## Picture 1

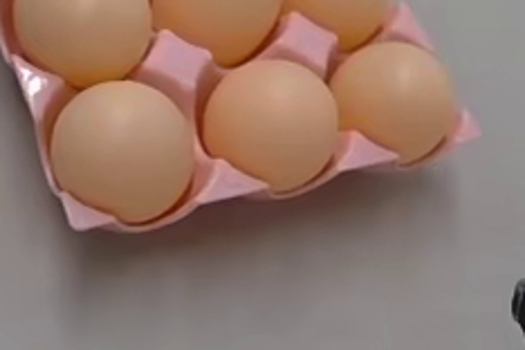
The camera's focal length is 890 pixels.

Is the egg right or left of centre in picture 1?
left
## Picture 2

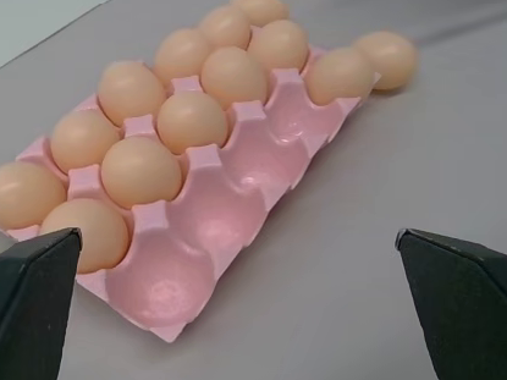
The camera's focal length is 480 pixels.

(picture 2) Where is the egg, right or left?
left
